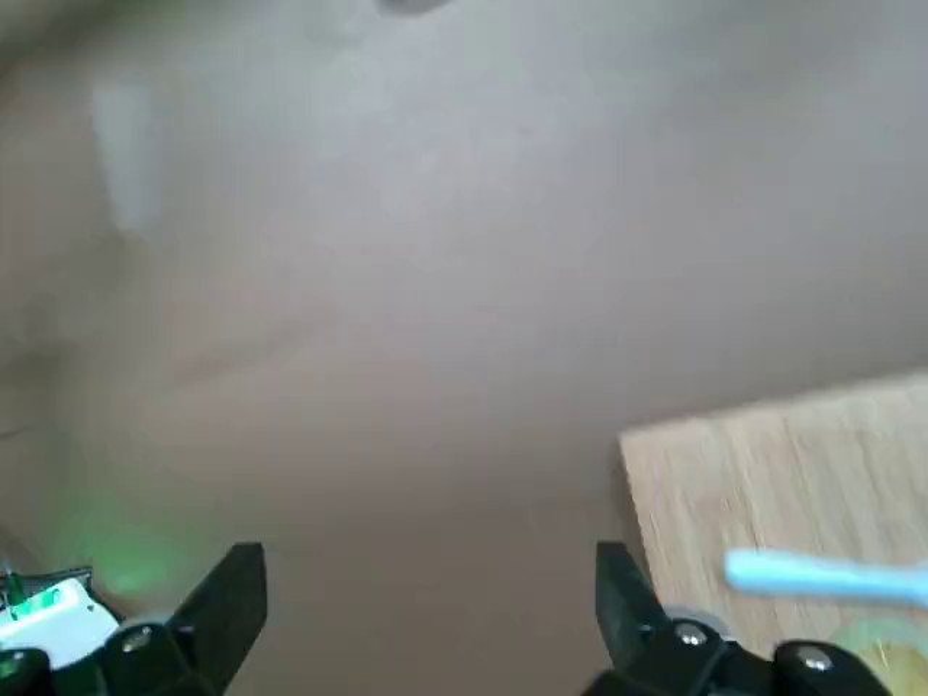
- The wooden board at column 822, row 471, left of the hand or right of it?
- right
- What distance along the pointing axis separates the jaws from the wooden board? Round it.
- 21cm
